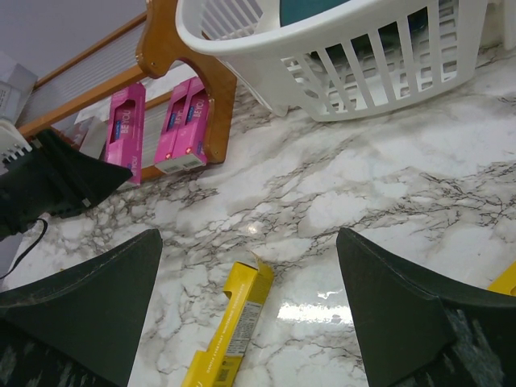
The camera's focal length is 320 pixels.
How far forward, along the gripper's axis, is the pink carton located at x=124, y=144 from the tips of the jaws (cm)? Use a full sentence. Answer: The fingertips would draw level with the pink carton located at x=124, y=144 after a forward move of 26.1 centimeters.
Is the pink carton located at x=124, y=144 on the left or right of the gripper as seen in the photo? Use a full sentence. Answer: With the gripper as reference, the pink carton located at x=124, y=144 sits to the left.
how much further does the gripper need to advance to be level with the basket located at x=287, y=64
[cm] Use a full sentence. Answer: Looking down the gripper's axis, the fingertips are behind the basket by 20.9 centimeters.
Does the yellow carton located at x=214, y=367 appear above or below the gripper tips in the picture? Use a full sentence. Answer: The yellow carton located at x=214, y=367 appears below the gripper tips in the picture.
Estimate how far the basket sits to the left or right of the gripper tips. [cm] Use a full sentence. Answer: I need to move sideways to line up with the basket, and the move is 3.4 centimeters to the right.
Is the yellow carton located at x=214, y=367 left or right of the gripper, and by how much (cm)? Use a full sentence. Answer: I need to move sideways to line up with the yellow carton located at x=214, y=367, and the move is 3.7 centimeters to the left.
